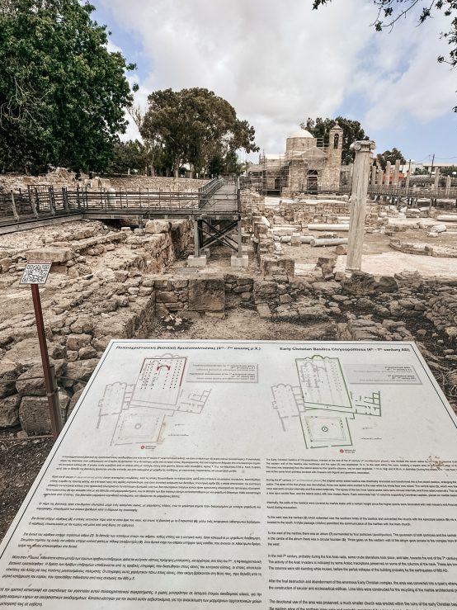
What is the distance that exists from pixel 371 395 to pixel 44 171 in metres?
18.0

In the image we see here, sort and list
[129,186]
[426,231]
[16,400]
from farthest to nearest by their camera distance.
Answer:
1. [129,186]
2. [426,231]
3. [16,400]

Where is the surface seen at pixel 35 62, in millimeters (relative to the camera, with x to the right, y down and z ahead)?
(-6980, -8932, 12244)

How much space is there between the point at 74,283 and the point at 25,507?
23.1 feet

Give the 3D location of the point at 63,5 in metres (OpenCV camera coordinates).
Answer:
(-6.78, -12.50, 13.62)

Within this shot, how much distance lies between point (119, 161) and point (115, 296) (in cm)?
3492

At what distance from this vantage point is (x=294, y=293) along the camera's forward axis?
6.72 m

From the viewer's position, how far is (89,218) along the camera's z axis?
57.6ft

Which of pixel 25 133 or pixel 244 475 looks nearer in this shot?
pixel 244 475

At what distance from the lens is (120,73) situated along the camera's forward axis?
14.8m

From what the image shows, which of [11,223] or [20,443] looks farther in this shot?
[11,223]

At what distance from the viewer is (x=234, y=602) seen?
1.47 meters

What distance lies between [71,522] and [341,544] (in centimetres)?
123

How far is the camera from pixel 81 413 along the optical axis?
7.19 ft

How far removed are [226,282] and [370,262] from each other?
9.79 meters

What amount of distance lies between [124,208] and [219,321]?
13.7 metres

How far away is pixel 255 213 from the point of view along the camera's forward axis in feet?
65.4

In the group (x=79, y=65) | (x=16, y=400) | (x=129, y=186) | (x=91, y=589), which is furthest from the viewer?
(x=129, y=186)

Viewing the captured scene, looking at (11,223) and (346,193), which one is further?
(346,193)

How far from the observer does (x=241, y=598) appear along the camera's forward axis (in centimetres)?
148

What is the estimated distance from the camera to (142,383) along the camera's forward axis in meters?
2.33

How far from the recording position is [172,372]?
2.37 meters

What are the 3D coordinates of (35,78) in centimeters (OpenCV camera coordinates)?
(-696, -835, 1227)
